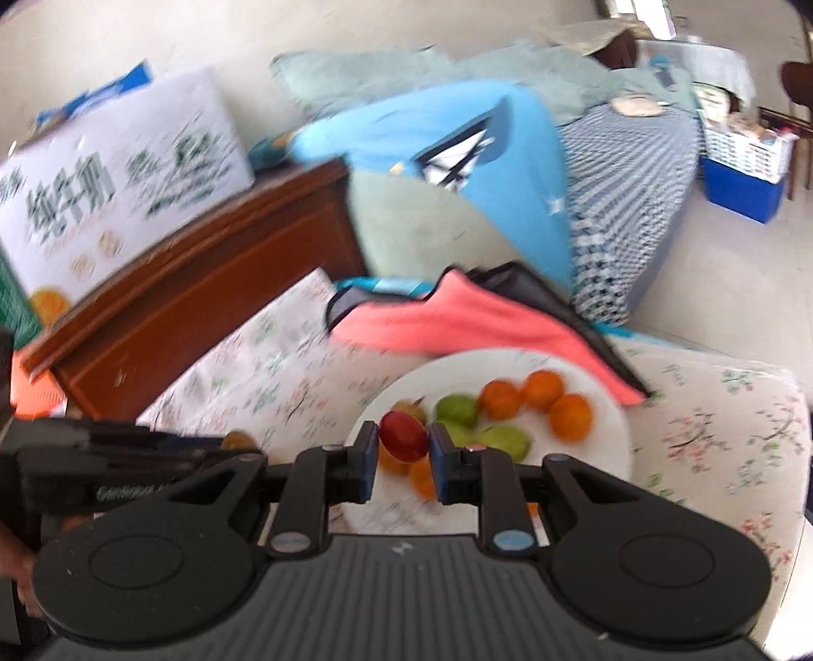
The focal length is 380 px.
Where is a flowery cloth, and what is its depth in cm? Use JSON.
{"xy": [309, 386], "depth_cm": 37.6}
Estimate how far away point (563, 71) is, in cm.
106.5
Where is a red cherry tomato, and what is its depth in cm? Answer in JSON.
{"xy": [402, 434], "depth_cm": 13.4}
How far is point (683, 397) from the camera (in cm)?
23.7
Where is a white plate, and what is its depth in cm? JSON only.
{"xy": [396, 510], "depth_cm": 23.3}
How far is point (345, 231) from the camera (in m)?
0.536
